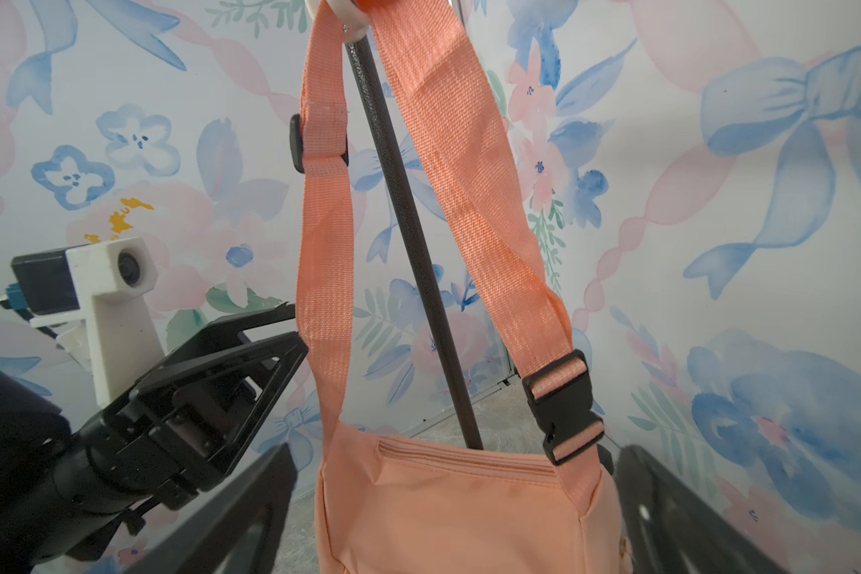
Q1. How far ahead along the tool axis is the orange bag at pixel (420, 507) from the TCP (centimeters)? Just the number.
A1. 11.9

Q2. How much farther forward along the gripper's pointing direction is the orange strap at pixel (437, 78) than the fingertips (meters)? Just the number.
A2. 0.119

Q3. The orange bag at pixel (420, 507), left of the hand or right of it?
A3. left

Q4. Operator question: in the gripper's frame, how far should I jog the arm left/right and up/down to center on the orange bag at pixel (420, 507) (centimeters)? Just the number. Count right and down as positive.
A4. (-3.8, 22.2)

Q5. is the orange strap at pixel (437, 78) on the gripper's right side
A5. No.

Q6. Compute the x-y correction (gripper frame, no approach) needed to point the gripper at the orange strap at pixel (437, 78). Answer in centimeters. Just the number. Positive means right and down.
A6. (-1.3, -9.3)

